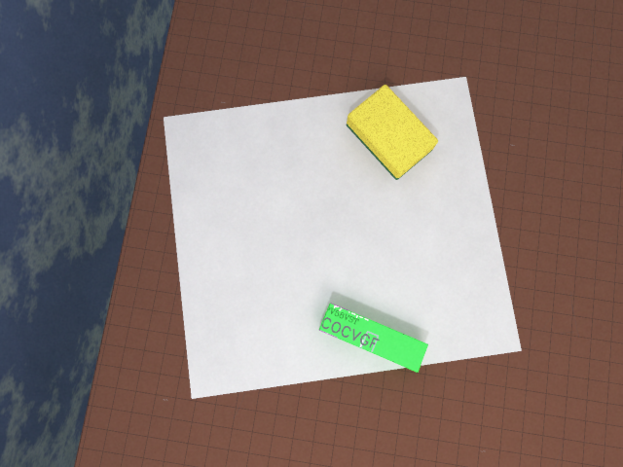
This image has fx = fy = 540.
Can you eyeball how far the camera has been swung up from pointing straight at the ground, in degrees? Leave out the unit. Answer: 10
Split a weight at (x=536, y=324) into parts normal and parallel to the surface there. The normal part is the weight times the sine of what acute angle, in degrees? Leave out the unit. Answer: 90
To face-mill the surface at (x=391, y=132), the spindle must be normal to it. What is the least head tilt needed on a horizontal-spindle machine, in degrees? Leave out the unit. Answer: 90
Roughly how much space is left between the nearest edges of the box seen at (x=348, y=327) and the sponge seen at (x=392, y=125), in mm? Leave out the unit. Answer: 155
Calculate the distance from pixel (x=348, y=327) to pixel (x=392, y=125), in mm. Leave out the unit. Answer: 220
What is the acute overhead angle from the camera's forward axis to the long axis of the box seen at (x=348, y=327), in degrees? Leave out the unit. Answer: 67
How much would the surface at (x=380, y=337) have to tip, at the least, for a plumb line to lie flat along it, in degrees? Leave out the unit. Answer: 90
